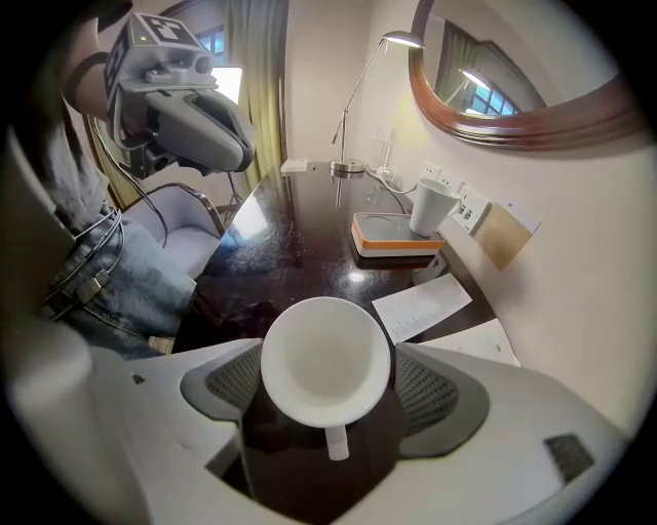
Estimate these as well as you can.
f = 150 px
Estimate the camera's range to the spot at (248, 188).
A. 1402 mm
B. 9074 mm
C. 2612 mm
D. 4868 mm
Answer: A
Please report the distance between the lens and the spot at (248, 144).
A. 93 mm
B. 53 mm
Answer: A
Give me the range from the camera to the spot at (370, 357).
A. 60 mm
B. 177 mm
C. 103 mm
Answer: C
Estimate depth: the spot at (309, 202).
A. 275 mm
B. 427 mm
Answer: B
Would the spot at (409, 207) be more than 800 mm from the camera in this shot?
A. No
B. Yes
Answer: A
Please report the distance between the lens and the spot at (274, 243).
A. 492 mm
B. 301 mm
C. 185 mm
D. 803 mm
Answer: B
What's the distance from my viewpoint to the spot at (363, 319)?
A. 286 mm
B. 179 mm
C. 456 mm
D. 112 mm
Answer: D
